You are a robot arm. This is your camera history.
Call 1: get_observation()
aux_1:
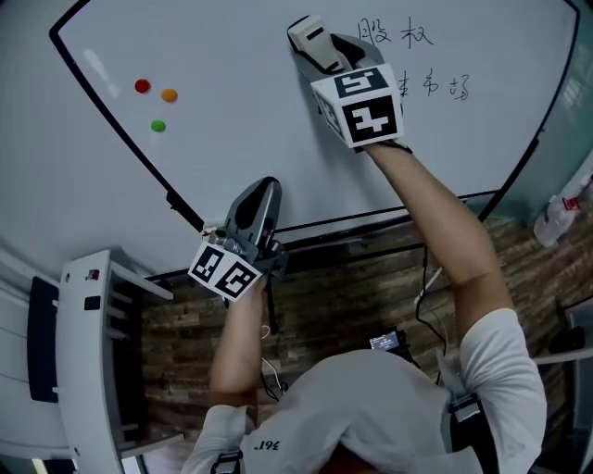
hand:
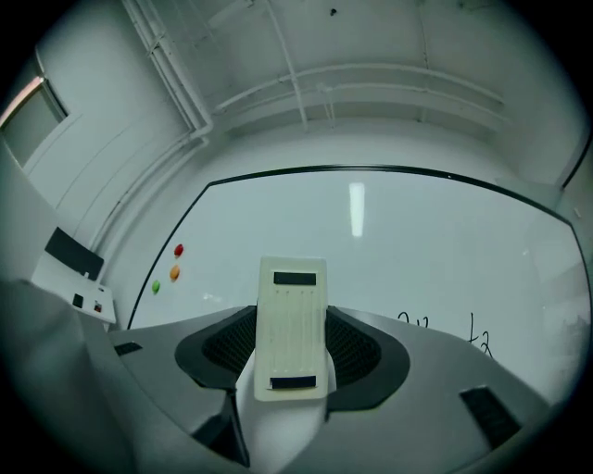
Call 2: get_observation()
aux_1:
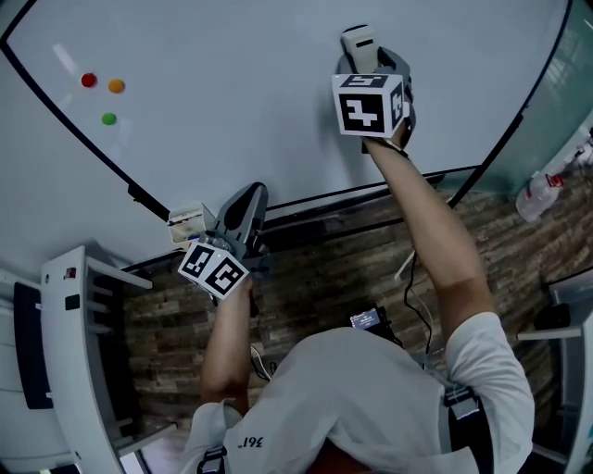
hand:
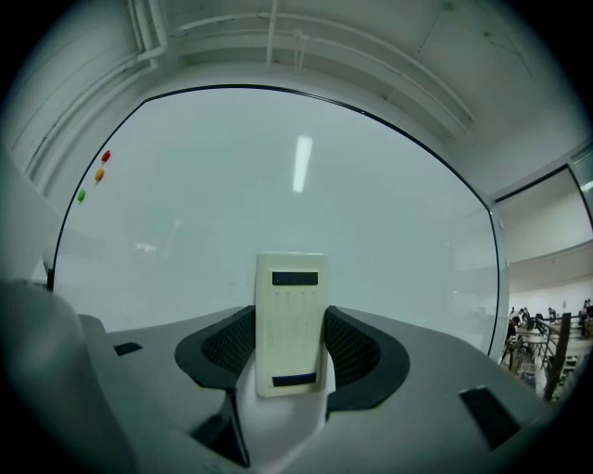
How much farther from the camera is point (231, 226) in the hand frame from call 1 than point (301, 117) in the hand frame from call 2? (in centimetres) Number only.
6.2
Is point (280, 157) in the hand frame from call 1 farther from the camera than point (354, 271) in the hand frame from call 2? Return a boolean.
true
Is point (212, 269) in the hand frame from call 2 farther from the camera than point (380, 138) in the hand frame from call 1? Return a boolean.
false
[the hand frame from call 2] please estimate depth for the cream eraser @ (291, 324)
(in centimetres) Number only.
8.8
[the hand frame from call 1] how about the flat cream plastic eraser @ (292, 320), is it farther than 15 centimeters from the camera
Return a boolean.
false
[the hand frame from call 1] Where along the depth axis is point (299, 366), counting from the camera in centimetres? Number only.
8.4
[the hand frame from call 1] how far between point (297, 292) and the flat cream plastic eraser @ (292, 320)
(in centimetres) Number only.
2.2
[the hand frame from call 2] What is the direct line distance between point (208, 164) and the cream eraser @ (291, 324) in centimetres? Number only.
19.1
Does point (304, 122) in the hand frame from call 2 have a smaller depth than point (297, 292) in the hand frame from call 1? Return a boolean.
false
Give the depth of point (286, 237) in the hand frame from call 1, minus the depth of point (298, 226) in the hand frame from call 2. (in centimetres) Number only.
5.8
